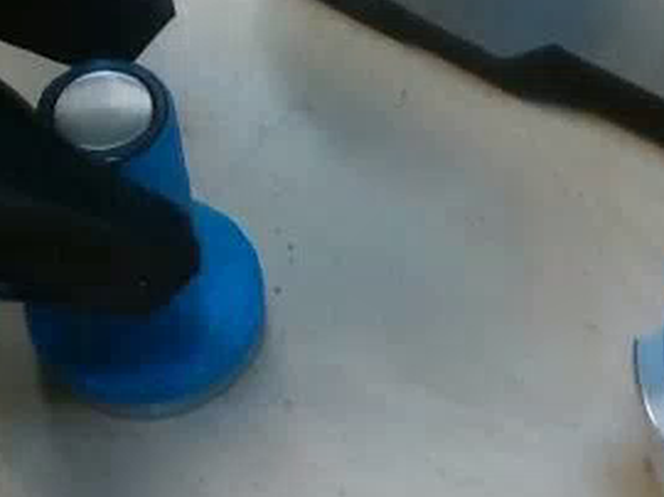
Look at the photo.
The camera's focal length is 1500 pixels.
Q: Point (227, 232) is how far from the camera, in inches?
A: The depth is 12.4 inches.
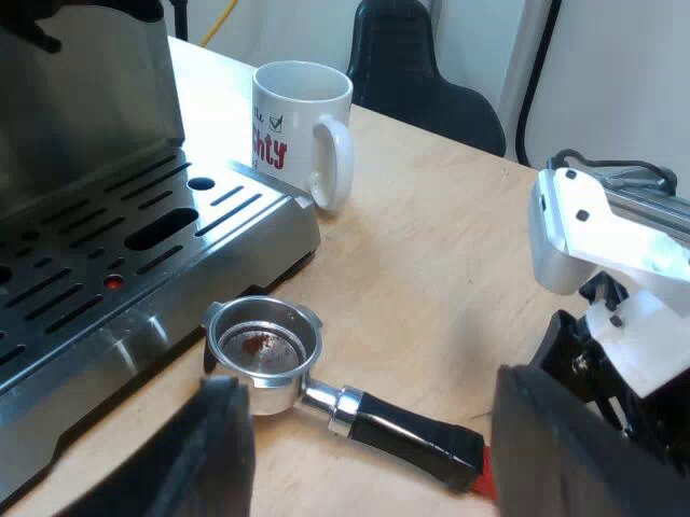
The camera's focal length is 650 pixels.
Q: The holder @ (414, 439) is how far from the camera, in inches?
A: The depth is 13.4 inches.
